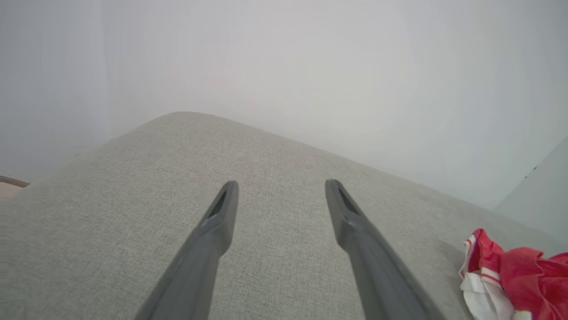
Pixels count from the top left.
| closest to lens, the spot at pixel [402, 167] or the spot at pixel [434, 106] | The spot at pixel [434, 106] |
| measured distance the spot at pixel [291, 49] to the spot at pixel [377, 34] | 213 millimeters |
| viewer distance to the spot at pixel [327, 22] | 528 millimeters |
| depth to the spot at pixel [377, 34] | 528 millimeters |
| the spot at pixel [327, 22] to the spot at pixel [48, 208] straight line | 603 millimeters |
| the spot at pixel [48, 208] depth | 210 millimeters |
